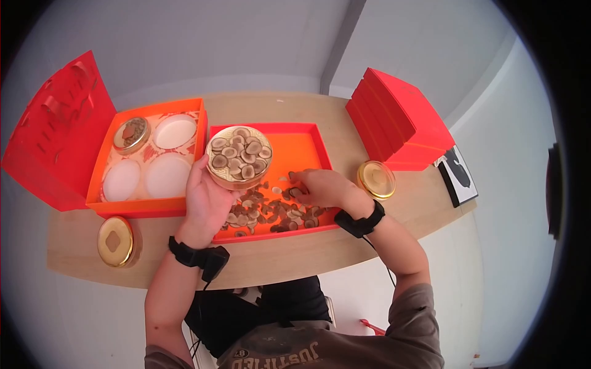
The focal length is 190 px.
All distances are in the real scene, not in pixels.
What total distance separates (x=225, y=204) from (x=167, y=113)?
0.338 m

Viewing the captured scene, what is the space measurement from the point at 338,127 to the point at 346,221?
0.369 metres

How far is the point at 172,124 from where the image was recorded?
1.407ft

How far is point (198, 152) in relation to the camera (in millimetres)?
362

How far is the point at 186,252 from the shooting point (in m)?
0.277

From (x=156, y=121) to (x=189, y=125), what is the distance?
0.345 feet

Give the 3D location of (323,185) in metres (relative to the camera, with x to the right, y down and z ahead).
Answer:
(0.090, -0.010, 0.335)

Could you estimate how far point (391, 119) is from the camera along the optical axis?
427 mm

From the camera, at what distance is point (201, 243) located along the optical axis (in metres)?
0.294

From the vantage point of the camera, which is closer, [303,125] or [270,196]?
[270,196]

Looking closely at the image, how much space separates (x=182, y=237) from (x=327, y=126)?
20.77 inches

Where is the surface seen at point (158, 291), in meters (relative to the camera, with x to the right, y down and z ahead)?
(-0.205, 0.179, 0.257)

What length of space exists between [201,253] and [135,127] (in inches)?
14.73

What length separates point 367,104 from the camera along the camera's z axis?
50.8 centimetres

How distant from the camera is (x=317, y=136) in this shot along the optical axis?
0.491 metres

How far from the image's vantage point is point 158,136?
0.419 m

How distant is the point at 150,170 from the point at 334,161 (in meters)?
0.472

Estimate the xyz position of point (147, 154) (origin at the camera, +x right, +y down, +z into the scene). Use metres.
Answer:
(-0.306, -0.090, 0.380)

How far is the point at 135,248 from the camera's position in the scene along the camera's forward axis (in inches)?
12.34
